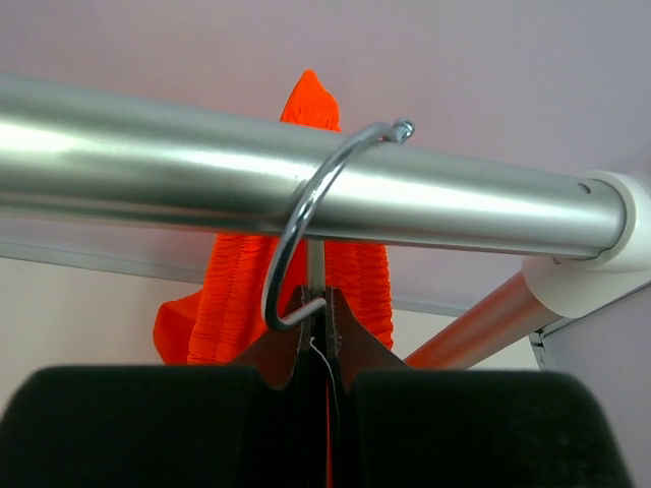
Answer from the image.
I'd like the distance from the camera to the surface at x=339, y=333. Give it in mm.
97 mm
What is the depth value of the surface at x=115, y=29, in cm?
31 cm
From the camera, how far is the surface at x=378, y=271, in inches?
6 in
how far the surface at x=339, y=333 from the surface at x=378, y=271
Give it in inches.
3 in
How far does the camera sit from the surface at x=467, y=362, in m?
0.17 m
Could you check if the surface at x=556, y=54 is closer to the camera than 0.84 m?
yep
